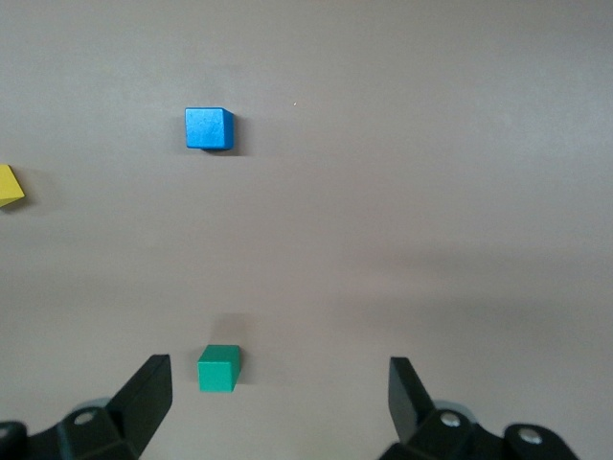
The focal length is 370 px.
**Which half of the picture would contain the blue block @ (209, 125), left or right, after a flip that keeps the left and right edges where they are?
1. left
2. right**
1.

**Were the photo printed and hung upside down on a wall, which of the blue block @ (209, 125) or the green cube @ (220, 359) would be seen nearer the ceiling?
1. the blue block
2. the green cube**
2.

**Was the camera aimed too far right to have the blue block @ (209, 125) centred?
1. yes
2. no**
1.

